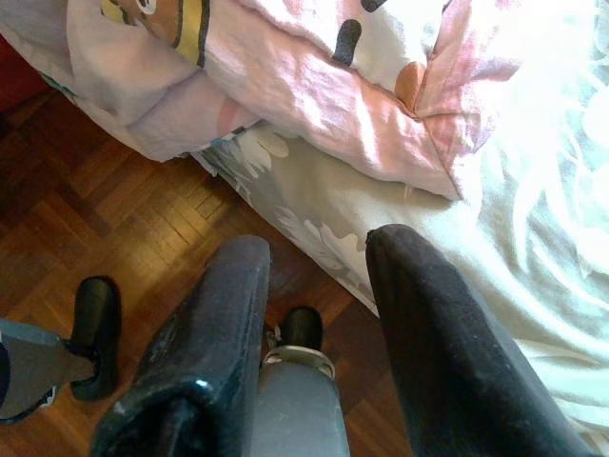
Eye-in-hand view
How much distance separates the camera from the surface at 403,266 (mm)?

79 millimetres.

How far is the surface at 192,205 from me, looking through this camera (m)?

0.683 metres.

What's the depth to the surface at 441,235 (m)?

0.244 metres.

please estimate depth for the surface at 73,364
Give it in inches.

20.2 inches.

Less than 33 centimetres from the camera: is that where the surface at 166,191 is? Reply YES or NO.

NO.

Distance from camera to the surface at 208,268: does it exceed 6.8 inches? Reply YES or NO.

NO.

